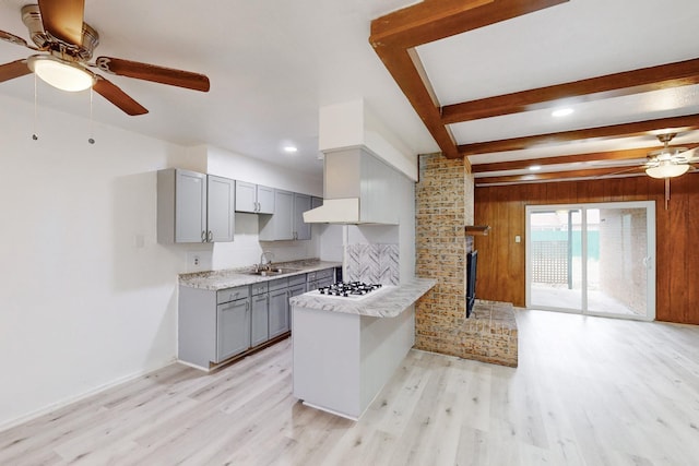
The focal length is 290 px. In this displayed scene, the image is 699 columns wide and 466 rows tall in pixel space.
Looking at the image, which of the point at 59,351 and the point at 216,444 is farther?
the point at 59,351

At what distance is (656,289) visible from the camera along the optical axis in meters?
4.82

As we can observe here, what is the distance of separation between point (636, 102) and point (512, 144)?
41.1 inches

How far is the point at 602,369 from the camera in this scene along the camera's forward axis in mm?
3191

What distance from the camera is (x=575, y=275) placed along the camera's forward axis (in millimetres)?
5504

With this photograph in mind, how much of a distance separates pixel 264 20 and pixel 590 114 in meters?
2.84

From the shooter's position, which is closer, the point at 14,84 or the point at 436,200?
the point at 14,84

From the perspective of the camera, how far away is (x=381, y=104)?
92.6 inches

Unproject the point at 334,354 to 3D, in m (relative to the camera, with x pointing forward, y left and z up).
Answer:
(2.39, 0.12, -1.01)

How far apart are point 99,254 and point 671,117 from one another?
18.2 feet

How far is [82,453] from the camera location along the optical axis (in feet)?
6.52

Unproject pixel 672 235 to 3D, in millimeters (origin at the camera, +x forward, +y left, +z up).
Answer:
(4742, -5345, -36)

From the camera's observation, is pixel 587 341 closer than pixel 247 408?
No

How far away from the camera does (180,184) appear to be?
3.17 m

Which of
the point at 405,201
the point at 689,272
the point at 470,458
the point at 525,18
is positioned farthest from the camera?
the point at 689,272

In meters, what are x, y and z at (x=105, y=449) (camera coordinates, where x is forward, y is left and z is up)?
(2.03, 1.73, -1.53)

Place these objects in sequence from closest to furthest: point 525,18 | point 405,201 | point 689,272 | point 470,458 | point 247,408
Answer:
point 525,18, point 470,458, point 247,408, point 405,201, point 689,272

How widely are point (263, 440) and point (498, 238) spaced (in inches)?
213

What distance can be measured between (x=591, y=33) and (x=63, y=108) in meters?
3.94

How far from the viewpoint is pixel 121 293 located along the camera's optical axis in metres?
2.96

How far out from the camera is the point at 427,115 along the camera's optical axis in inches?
89.0

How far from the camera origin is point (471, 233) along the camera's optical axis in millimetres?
3752

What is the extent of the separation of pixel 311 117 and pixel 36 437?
3.31 meters
